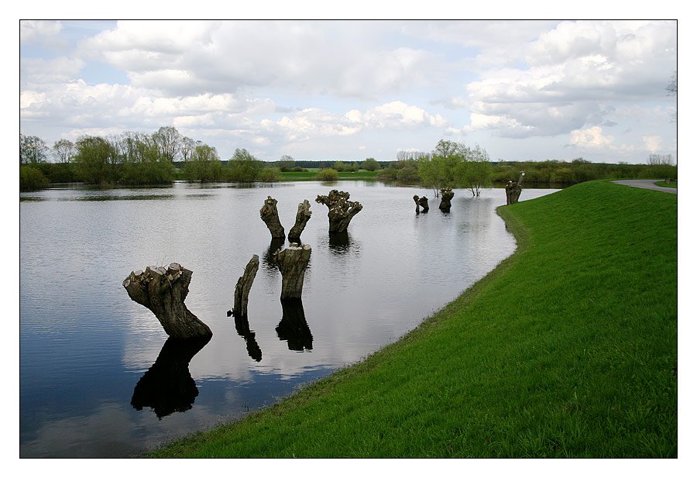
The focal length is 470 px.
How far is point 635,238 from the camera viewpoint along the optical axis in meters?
15.4

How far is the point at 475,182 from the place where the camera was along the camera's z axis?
237 feet

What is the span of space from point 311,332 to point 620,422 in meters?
9.35

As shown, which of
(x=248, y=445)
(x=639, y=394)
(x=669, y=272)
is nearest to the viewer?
(x=639, y=394)

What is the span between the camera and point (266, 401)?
31.6 feet

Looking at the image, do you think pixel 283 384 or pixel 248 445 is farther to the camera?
pixel 283 384

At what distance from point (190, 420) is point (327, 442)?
3918 mm

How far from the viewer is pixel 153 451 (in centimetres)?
785

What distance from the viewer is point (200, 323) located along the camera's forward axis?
13.1 metres

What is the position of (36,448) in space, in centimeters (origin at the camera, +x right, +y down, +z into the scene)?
(-529, 356, 805)

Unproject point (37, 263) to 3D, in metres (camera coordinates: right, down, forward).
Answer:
(-14.73, 1.17, 22.45)

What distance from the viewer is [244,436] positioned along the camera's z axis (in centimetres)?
748

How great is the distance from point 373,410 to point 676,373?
157 inches

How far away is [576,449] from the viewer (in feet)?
16.8

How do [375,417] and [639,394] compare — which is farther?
[375,417]

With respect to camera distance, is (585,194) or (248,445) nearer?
(248,445)

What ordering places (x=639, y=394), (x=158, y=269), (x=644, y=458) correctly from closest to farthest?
(x=644, y=458)
(x=639, y=394)
(x=158, y=269)

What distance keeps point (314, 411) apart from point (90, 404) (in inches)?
192

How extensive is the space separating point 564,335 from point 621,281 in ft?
10.4

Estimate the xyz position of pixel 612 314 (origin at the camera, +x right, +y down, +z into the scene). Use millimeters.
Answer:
(4982, 1415, 8930)

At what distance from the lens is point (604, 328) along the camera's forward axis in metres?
8.25

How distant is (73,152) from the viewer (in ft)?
125

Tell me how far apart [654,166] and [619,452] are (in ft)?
12.6
